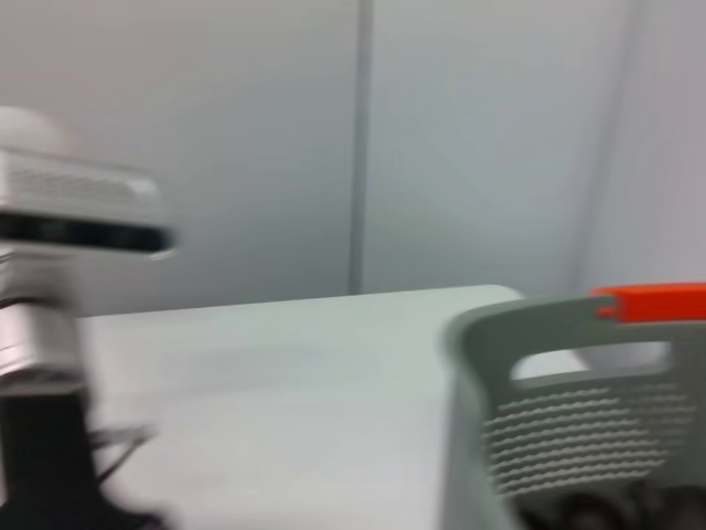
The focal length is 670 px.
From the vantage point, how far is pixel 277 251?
82.8 centimetres

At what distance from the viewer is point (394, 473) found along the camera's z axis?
0.529m

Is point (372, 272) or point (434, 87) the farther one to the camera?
point (372, 272)

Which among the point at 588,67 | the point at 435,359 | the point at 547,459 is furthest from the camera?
the point at 588,67

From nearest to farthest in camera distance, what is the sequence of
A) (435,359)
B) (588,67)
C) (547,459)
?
(547,459) → (435,359) → (588,67)

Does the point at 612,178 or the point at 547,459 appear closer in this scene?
the point at 547,459

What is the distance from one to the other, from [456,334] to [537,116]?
1.624 feet

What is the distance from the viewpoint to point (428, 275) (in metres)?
0.874

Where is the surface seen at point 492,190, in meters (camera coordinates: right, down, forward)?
(0.163, -0.096, 0.822)

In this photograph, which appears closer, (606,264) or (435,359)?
(435,359)

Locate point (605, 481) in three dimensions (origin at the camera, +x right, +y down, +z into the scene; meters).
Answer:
(0.180, 0.157, 0.496)

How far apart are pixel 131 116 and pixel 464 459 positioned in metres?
0.528

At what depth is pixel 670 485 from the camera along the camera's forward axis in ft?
1.581

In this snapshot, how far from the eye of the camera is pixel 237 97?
72.5 cm

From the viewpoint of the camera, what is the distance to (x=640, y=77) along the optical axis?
2.392ft

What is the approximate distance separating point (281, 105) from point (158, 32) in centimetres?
14.3

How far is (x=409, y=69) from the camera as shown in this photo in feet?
2.411

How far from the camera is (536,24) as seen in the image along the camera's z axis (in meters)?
0.731

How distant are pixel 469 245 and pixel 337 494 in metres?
0.433

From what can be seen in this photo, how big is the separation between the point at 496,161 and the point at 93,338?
0.490m

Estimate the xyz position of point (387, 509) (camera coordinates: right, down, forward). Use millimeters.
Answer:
(21, 179, 498)

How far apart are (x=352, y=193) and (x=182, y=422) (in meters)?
0.352

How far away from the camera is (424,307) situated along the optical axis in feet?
2.430
